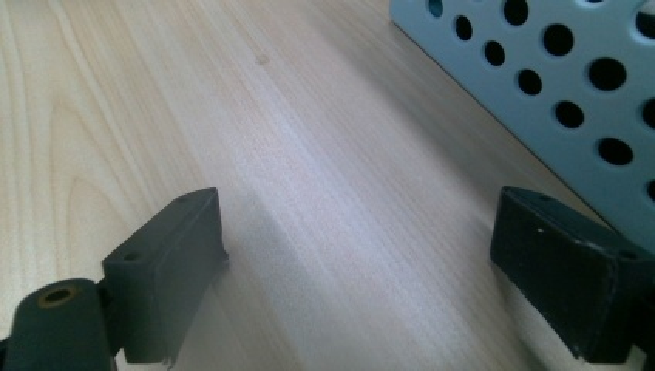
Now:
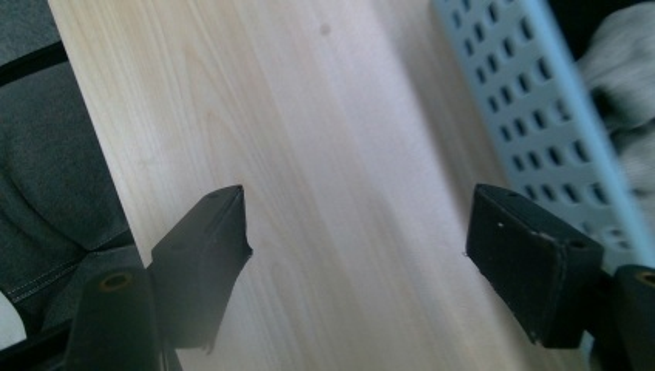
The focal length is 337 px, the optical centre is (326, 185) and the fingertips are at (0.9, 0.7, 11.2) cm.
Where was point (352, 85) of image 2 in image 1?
[307, 112]
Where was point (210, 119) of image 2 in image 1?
[77, 187]
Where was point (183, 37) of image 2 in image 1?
[54, 88]
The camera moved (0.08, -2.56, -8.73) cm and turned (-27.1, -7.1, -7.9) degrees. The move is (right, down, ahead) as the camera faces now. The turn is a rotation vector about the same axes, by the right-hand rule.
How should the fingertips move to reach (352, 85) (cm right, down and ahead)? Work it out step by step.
In image 1: (307, 112)
Lens distortion: small
Corrected for the turn = (307, 112) rotated by (27.1, 7.1, 7.9) degrees = (376, -91)
Parallax in y = -91 − 85 = -176 px
Pixels from centre = -91 − 185 = -276 px
Depth = (focal length × move down − pixels from centre × move ahead) / parallax = (337 × (-2.56) − (-276) × (-8.73)) / (-176) = (-862.72 − 2409.48) / (-176) = -3272.2 / (-176) = 18.6 cm
Right of the camera = (x − centre x) × depth / focal length = (352 − 326) × 18.6 / 337 = 1.4 cm
Down from the camera = (y − centre y) × depth / focal length = (85 − 185) × 18.6 / 337 = -5.5 cm
Offset = (right, down, depth) − fingertips = (1.4, -5.5, 18.6) − (0.9, 0.7, 11.2) = (0.5, -6.2, 7.4) cm
Between the fingers? no
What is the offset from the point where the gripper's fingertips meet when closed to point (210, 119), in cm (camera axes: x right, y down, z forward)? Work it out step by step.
In image 1: (77, 187)
Lens distortion: small
Corrected for the turn = (77, 187) rotated by (27.1, 7.1, 7.9) degrees = (121, -13)
Parallax in y = -13 − 119 = -132 px
Pixels from centre = -13 − 185 = -198 px
Depth = (focal length × move down − pixels from centre × move ahead) / parallax = (337 × (-2.56) − (-198) × (-8.73)) / (-132) = (-862.72 − 1728.54) / (-132) = -2591.26 / (-132) = 19.6 cm
Right of the camera = (x − centre x) × depth / focal length = (210 − 326) × 19.6 / 337 = -6.7 cm
Down from the camera = (y − centre y) × depth / focal length = (119 − 185) × 19.6 / 337 = -3.8 cm
Offset = (right, down, depth) − fingertips = (-6.7, -3.8, 19.6) − (0.9, 0.7, 11.2) = (-7.6, -4.5, 8.4) cm
Between the fingers? no
